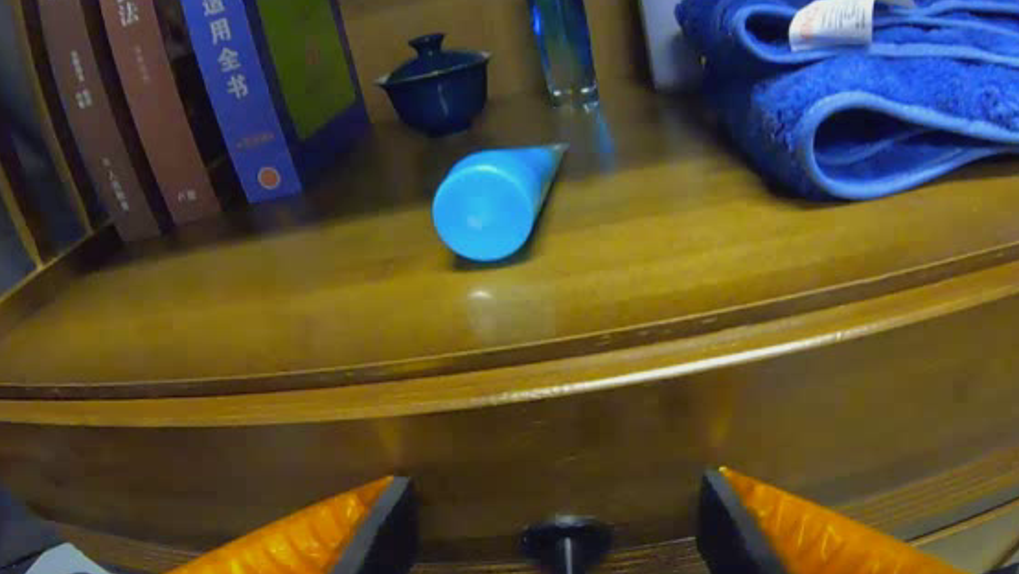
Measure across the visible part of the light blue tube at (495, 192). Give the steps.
Real size ~ 3.0 cm
Edges: (450, 173), (539, 212)
Apparent size = sqrt((539 - 450)**2 + (212 - 173)**2) = 97 px
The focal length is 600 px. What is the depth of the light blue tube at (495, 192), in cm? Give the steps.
Distance from the camera = focal length * real size / apparent size = 600 * 3.0 / 97 = 18.6 cm
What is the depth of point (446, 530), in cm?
14.9
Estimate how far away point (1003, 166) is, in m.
0.18
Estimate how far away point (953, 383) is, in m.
0.13
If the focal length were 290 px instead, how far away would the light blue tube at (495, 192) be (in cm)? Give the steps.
Distance from the camera = focal length * real size / apparent size = 290 * 3.0 / 97 = 9.0 cm
